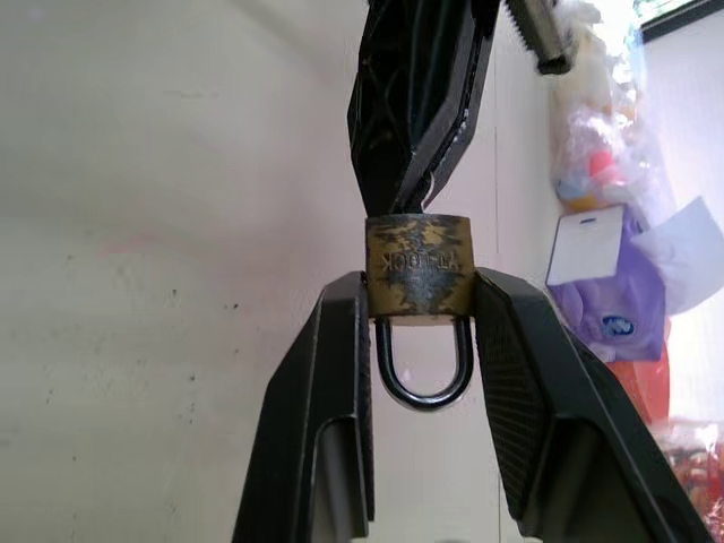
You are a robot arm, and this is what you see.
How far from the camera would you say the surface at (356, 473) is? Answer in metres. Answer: 0.063 metres
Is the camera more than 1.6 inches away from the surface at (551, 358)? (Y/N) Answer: Y
